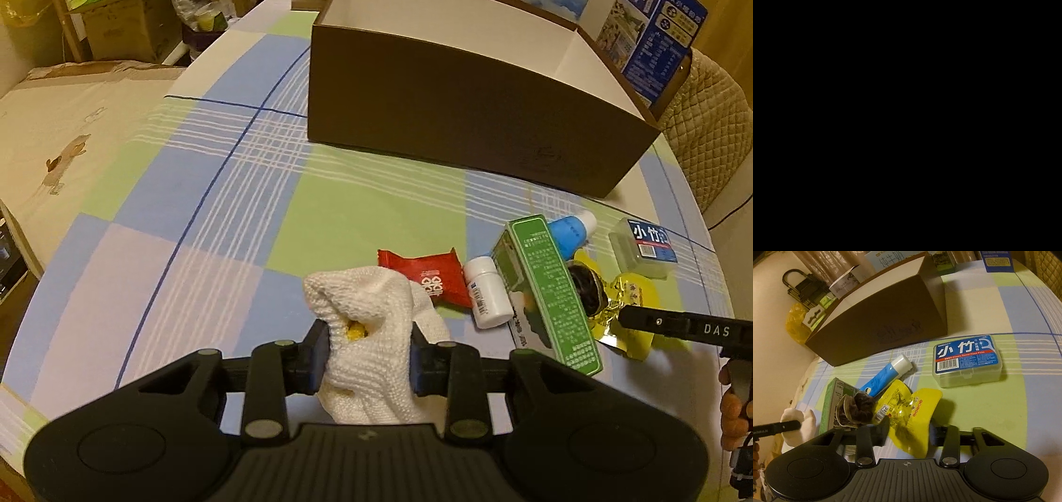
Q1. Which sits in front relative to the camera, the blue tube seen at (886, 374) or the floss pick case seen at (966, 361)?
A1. floss pick case

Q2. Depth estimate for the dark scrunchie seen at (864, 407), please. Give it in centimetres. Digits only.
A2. 18.7

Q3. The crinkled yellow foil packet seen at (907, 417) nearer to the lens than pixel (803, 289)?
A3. yes

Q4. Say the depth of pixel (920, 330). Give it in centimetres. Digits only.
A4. 22.9

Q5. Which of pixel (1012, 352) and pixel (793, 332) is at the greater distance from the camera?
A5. pixel (793, 332)

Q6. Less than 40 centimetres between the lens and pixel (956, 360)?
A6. yes

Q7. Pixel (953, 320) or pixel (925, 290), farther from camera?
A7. pixel (953, 320)

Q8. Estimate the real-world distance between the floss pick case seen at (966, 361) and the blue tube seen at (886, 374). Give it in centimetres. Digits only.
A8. 12.1

